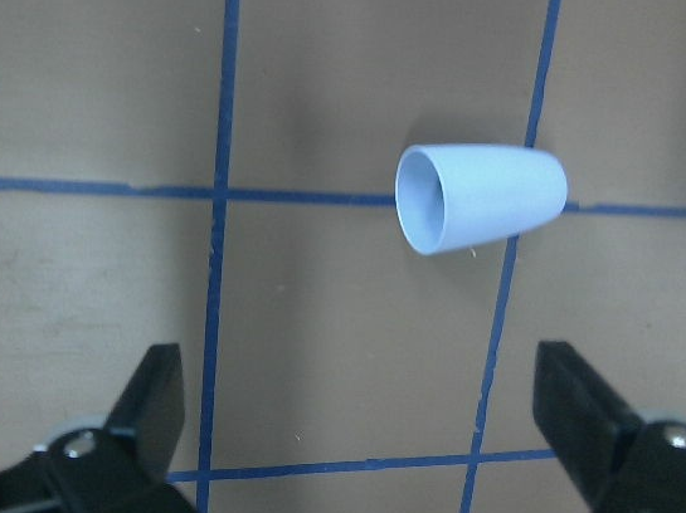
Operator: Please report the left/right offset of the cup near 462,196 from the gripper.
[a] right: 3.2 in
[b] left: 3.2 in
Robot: a
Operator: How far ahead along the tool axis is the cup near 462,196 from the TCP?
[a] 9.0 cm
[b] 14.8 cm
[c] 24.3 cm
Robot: c
